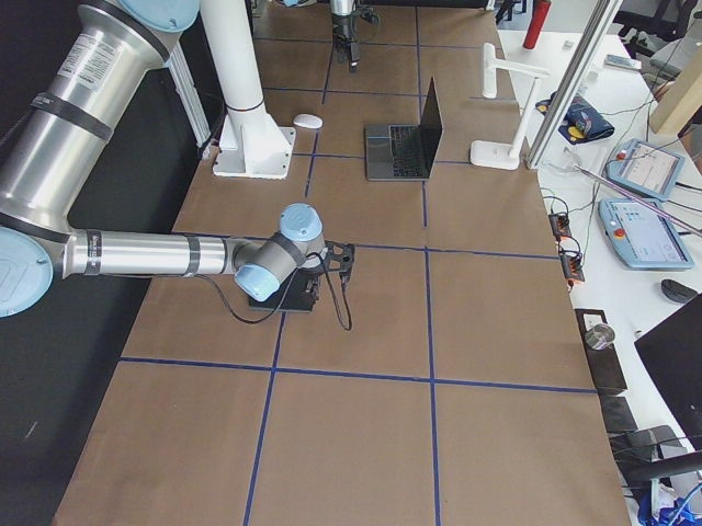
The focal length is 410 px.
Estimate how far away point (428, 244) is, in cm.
125.3
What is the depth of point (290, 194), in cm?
136.9
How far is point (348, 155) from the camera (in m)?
1.483
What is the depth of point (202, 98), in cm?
132.2
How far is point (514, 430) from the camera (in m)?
0.940
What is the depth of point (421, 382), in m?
1.003
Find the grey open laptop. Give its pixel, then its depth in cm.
(400, 152), 147.4 cm
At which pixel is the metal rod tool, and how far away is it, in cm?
(596, 176), 155.5 cm
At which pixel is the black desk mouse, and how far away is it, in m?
(680, 293), 1.251 m
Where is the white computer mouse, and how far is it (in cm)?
(308, 121), 156.1 cm
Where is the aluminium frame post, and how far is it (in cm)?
(602, 16), 101.8 cm
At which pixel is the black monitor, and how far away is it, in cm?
(669, 354), 91.3 cm
